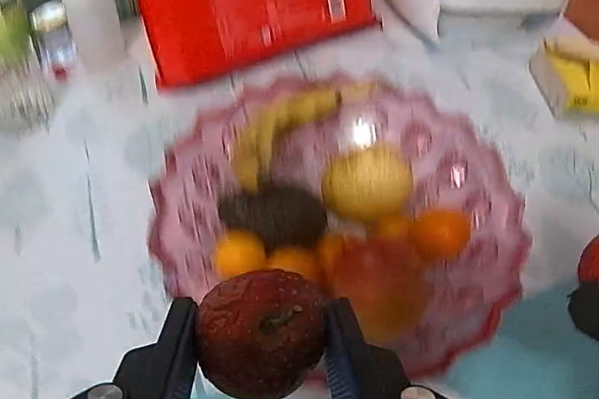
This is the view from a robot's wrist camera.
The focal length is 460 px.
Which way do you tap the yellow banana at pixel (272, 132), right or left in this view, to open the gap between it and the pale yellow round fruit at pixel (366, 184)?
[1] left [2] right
1
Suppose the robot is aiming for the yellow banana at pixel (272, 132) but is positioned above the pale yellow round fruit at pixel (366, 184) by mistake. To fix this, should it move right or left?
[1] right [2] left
2
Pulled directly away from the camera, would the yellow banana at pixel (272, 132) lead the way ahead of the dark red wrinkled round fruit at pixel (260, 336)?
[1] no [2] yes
2
